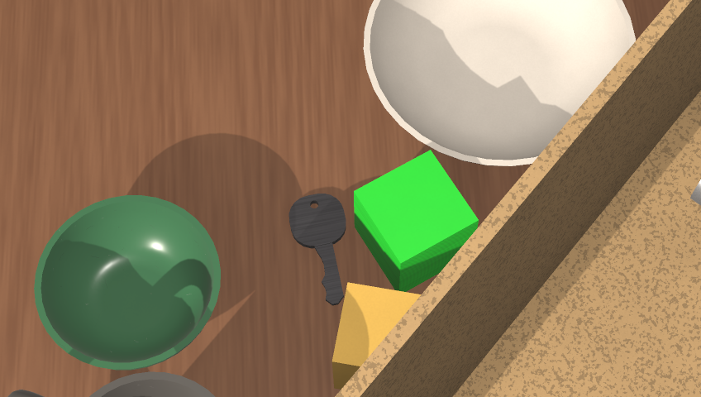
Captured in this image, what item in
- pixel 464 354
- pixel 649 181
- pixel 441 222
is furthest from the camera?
pixel 649 181

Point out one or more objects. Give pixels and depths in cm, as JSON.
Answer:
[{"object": "key", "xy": [321, 235], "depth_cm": 62.4}, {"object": "cube", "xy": [413, 221], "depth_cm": 58.7}]

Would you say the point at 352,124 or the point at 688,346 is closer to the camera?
the point at 688,346

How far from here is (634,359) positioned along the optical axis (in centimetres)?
59.8

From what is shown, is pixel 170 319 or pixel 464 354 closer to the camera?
pixel 464 354

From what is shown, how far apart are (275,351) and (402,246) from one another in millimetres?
77

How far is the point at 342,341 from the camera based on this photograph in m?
0.566

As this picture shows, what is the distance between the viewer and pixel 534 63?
0.659 metres

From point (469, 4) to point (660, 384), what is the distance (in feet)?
0.682

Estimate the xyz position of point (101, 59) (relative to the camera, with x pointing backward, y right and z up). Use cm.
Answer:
(-66.8, -12.2, 6.8)

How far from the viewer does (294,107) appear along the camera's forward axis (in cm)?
65.6

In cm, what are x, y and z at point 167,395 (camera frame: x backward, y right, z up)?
(-54.0, -7.3, -7.8)

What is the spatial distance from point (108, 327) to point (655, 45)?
27.5 centimetres

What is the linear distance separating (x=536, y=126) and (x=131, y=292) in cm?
20.4

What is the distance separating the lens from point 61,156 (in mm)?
646

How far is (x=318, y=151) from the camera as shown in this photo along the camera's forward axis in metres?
0.645

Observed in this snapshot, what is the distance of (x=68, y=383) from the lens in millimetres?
600

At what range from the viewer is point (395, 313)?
1.872ft
